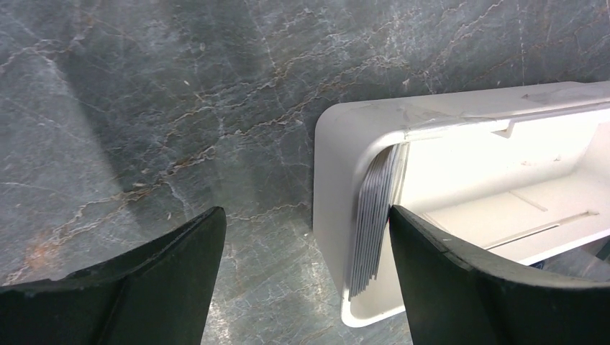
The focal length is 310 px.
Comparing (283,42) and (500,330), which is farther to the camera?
(283,42)

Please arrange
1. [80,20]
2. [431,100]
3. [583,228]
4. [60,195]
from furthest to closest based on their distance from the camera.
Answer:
[583,228]
[431,100]
[60,195]
[80,20]

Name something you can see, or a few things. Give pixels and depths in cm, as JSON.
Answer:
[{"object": "cards", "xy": [375, 215], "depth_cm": 12.8}]

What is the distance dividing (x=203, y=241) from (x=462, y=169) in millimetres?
171

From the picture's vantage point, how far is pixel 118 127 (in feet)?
0.41

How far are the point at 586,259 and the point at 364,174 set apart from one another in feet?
1.46

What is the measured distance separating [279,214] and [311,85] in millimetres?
73

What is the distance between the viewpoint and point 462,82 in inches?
7.25

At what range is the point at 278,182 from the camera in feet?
0.55

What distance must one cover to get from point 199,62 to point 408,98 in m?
0.11

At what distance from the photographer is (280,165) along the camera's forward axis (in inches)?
6.39

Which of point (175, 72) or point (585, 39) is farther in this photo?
point (585, 39)

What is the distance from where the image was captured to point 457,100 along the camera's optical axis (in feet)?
0.53

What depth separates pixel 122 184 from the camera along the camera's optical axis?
0.14 metres

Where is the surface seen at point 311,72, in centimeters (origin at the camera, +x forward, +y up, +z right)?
(14.7, 4.7, 0.0)

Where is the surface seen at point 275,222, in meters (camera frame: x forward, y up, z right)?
(0.177, -0.028, -0.020)

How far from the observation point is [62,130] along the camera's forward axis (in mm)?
119

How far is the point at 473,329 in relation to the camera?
72mm
